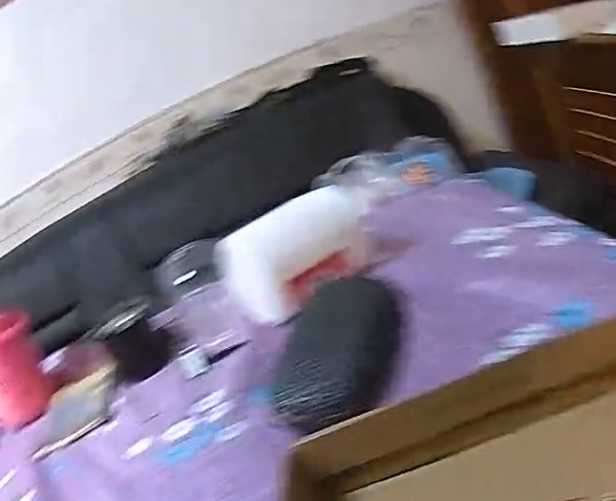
Q: Which has the larger depth value, the surface at [609, 54] or the surface at [268, 83]? Answer in a sentence.
A: Of the surface at [609, 54] and the surface at [268, 83], the one farther from the camera is the surface at [268, 83].
Q: Which has the larger depth value, the surface at [293, 9] or the surface at [377, 376]? Answer in a sentence.
A: Of the surface at [293, 9] and the surface at [377, 376], the one farther from the camera is the surface at [293, 9].
Q: Which has the larger depth value, the surface at [535, 227] or the surface at [421, 11]? Answer in a sentence.
A: Of the surface at [535, 227] and the surface at [421, 11], the one farther from the camera is the surface at [421, 11].
Q: please estimate depth for the surface at [493, 60]
Answer in a sentence.
A: The surface at [493, 60] is at a depth of 1.54 m.
Q: How far is it from the surface at [493, 60] over to the surface at [268, 83]? Answer in a sentence.
A: The 3D distance between the surface at [493, 60] and the surface at [268, 83] comes to 0.64 m.
Q: Between the surface at [293, 9] and the surface at [377, 376], how far is it? Answer in a sentence.
A: Taking depth into account, the surface at [377, 376] and the surface at [293, 9] are 1.55 m apart.
Q: Say how far the surface at [421, 11] is from the surface at [609, 54]. Answer in a sentence.
A: Measured in 3D, the distance from the surface at [421, 11] to the surface at [609, 54] is 0.86 m.
